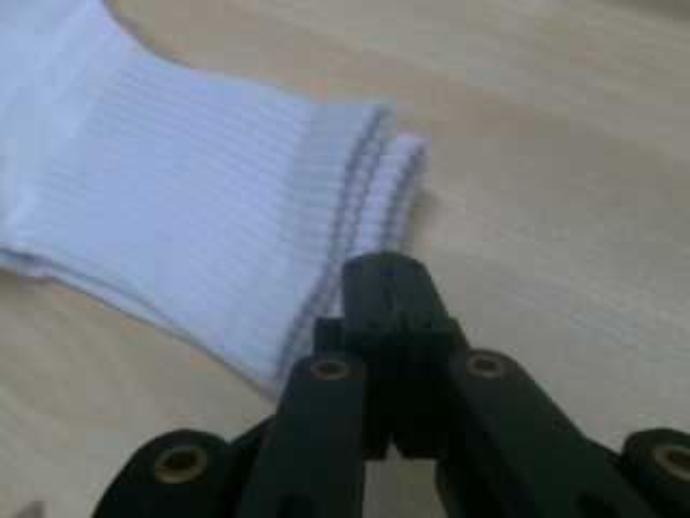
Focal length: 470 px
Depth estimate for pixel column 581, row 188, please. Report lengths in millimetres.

around 118 mm

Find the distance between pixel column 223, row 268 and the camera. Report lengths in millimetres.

around 119 mm

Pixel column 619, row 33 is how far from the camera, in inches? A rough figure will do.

around 5 in

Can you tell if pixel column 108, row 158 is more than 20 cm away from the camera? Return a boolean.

false

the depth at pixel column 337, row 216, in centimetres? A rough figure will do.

around 10 cm

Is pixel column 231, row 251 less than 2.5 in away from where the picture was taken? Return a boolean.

false

